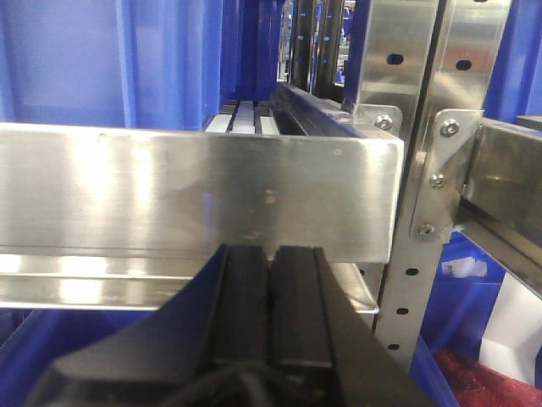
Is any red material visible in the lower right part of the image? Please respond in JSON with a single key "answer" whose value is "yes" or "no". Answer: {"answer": "yes"}
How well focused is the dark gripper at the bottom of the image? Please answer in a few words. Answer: Blurry and out of focus.
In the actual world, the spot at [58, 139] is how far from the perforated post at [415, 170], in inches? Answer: Close to 11.0 in.
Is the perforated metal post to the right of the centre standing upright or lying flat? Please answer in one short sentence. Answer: The perforated metal post is standing upright.
